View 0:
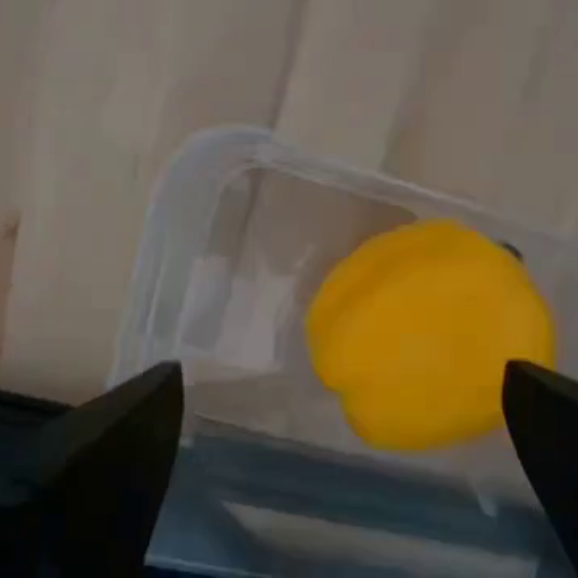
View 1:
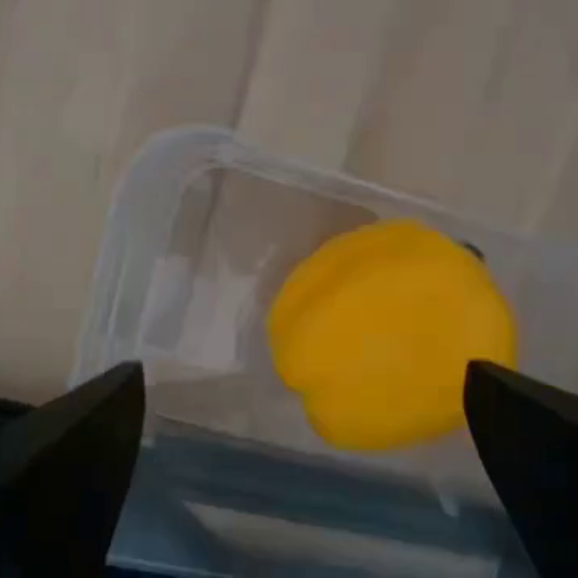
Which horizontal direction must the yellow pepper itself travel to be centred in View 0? left
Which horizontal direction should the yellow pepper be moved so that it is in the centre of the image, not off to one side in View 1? left
